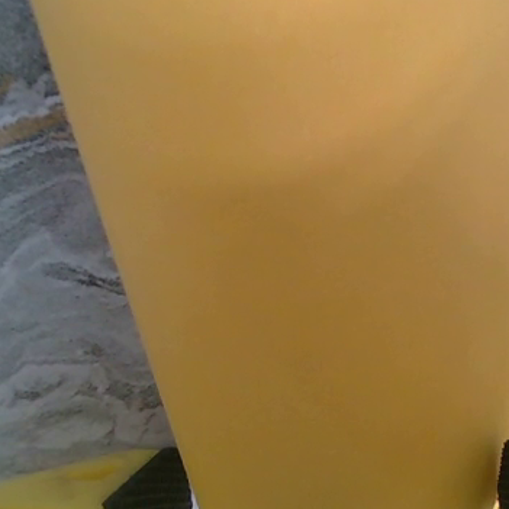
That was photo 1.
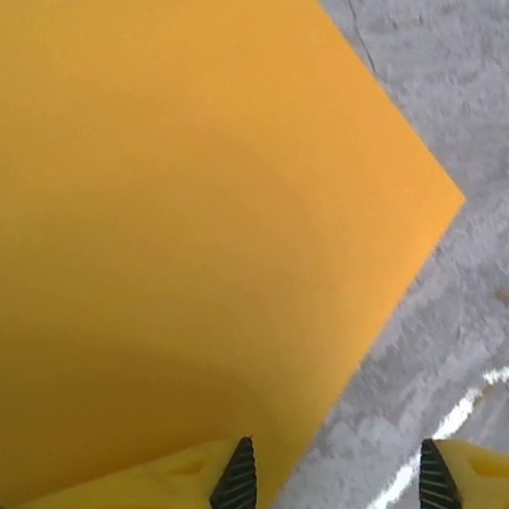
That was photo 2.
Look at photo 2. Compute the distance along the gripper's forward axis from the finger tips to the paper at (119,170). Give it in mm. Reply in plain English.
12 mm more.

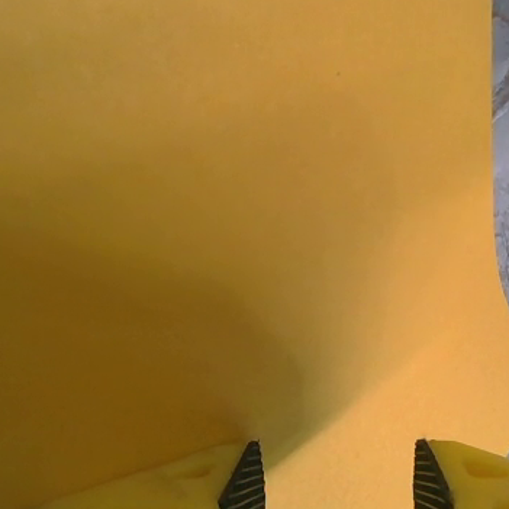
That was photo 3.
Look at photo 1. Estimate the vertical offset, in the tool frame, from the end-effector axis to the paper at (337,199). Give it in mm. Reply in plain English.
Looks like 45 mm up.

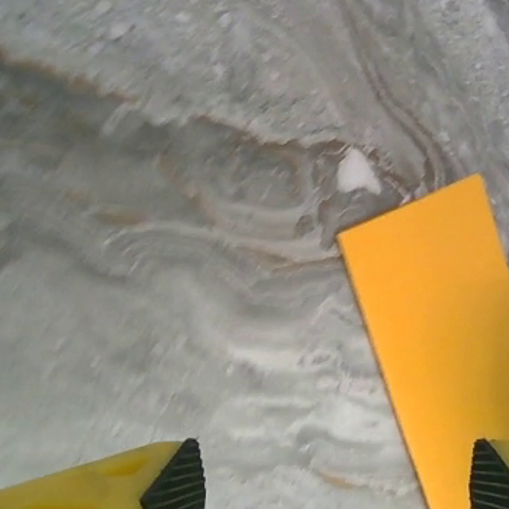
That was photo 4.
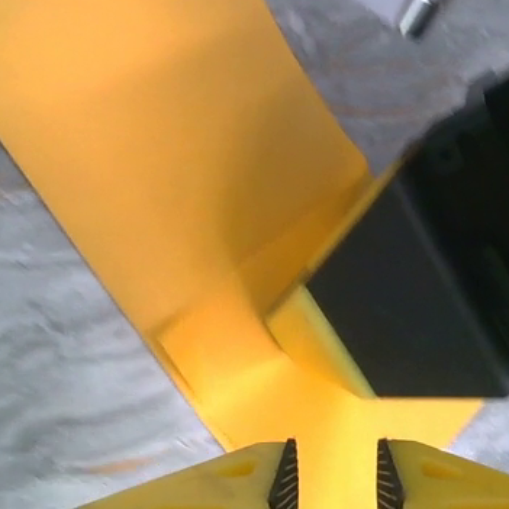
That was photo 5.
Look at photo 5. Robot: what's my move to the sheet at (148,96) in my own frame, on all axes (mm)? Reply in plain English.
56 mm to the left, 42 mm up and 104 mm forward from the fingertips.

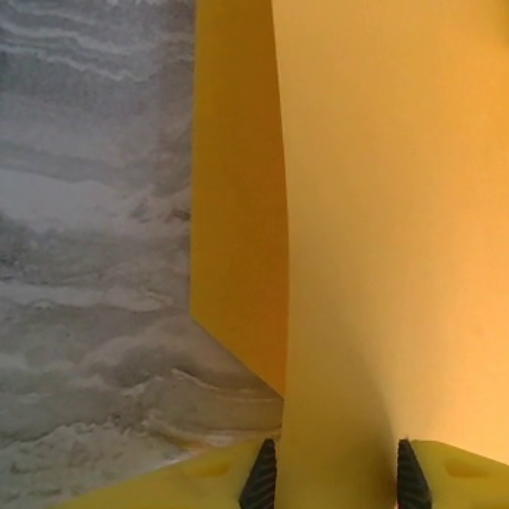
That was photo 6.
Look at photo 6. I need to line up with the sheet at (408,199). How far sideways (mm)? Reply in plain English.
Best guess: 14 mm to the right.

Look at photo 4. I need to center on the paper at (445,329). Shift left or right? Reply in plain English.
right

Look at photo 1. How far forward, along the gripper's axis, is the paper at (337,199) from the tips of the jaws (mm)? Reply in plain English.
7 mm ahead.

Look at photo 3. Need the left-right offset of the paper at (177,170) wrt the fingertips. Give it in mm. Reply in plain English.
22 mm to the left.

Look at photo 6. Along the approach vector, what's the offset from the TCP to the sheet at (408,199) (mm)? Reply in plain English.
39 mm.

